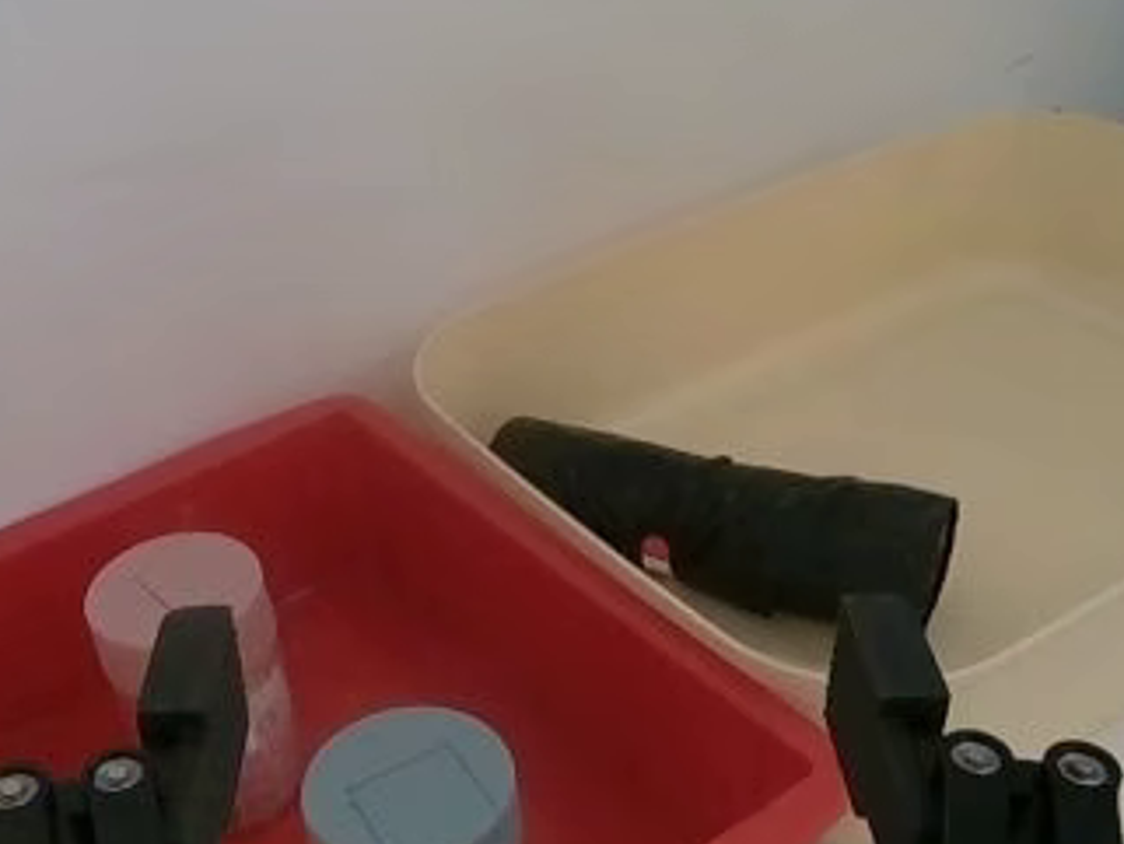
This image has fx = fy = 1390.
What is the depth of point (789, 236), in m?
0.598
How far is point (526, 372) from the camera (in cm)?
54.3
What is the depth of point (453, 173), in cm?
50.6
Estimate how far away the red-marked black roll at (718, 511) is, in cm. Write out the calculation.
Actual size ≈ 4.5 cm
Endpoints: (705, 588), (728, 461)
Apparent size = sqrt((728 - 705)^2 + (588 - 461)^2) = 129 px
Depth = focal length * actual size / apparent size = 1390 * 4.5 / 129 = 48.5 cm
